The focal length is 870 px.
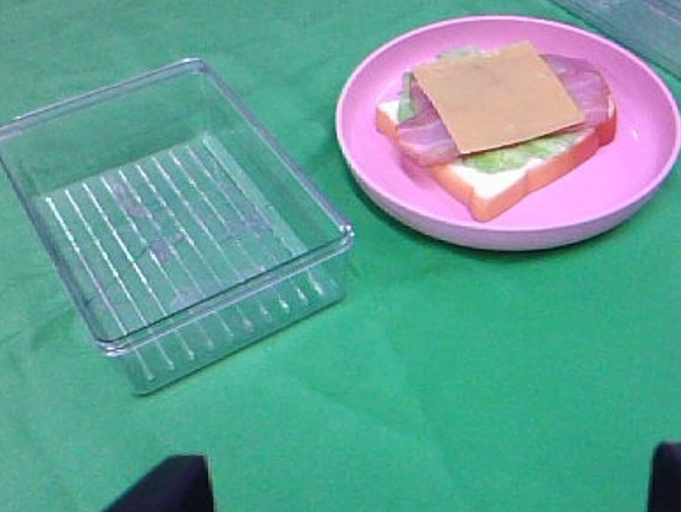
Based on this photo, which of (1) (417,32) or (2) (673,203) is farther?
(1) (417,32)

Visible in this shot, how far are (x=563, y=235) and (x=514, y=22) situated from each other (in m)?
0.197

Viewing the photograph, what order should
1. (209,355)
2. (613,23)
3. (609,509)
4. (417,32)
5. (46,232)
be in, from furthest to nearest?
(613,23), (417,32), (46,232), (209,355), (609,509)

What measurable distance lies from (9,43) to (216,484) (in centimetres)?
41.7

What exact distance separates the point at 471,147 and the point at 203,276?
0.561 ft

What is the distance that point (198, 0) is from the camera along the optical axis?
701 mm

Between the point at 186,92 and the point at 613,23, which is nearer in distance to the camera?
the point at 186,92

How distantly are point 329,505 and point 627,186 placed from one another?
10.38 inches

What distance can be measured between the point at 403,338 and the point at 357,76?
194 millimetres

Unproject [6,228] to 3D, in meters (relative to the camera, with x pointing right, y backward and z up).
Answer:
(-0.194, -0.535, 0.016)

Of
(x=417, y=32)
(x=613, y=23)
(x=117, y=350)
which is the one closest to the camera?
(x=117, y=350)

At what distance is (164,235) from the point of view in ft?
1.709

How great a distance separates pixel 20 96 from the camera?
0.628 m

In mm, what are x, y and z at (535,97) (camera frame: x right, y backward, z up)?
(120, -532, 98)

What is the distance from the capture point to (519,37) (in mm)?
600

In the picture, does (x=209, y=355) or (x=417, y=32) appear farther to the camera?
(x=417, y=32)

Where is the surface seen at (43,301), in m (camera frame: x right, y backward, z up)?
(-0.160, -0.493, -0.025)

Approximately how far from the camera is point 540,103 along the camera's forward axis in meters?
0.528

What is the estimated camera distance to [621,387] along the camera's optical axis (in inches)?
16.67

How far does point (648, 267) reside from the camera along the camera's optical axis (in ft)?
1.563

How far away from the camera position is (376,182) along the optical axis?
20.61 inches

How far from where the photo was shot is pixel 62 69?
647mm

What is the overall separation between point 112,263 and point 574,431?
0.272 m
